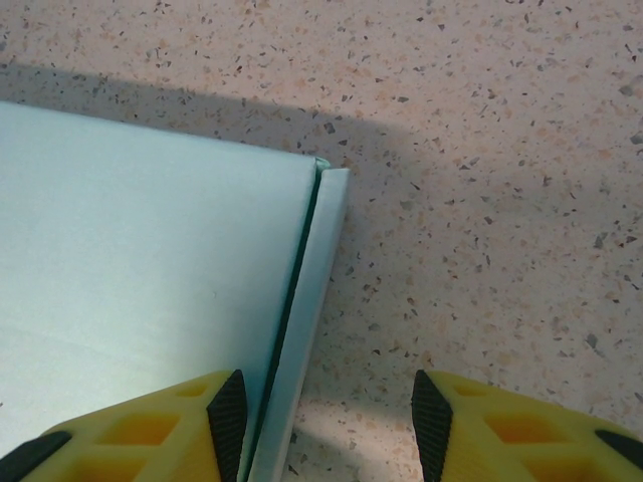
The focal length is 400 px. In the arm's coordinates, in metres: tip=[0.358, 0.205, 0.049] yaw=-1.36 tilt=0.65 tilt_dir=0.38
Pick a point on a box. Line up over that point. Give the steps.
Box: at (141, 251)
Going straight down, the gripper lands at: (344, 368)
Error right in the picture: about -0.051 m
Error up in the picture: about 0.035 m
Picture right, in the arm's axes = (cos(yaw), sin(yaw)) = (cos(-1.36), sin(-1.36)) = (0.209, -0.978)
Picture up, in the arm's axes = (-sin(yaw), cos(yaw)) = (0.978, 0.209)
Move = error right * picture right + error up * picture up = -0.051 * (0.209, -0.978) + 0.035 * (0.978, 0.209) = (0.024, 0.057) m
Target = tip + move = (0.358, 0.205) + (0.024, 0.057) = (0.382, 0.262) m
Length of the move = sqrt(0.024^2 + 0.057^2) = 0.062 m
Lined up already (within 0.02 m)? 0.062 >= 0.02, so no
